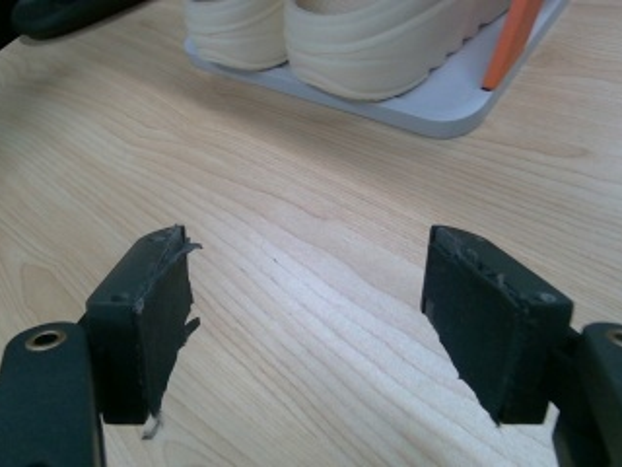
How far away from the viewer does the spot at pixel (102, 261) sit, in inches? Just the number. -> 9.5
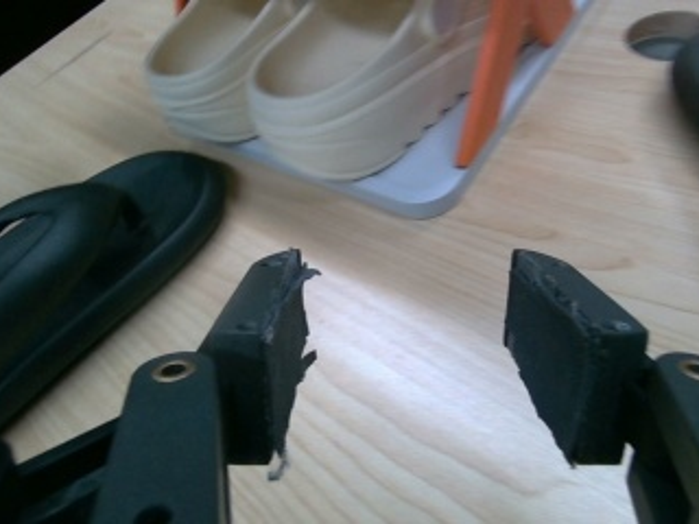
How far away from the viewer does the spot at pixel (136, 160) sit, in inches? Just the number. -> 12.2
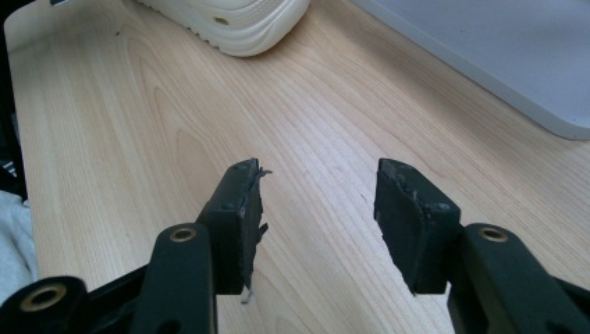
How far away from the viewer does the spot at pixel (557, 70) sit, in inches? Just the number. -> 7.8
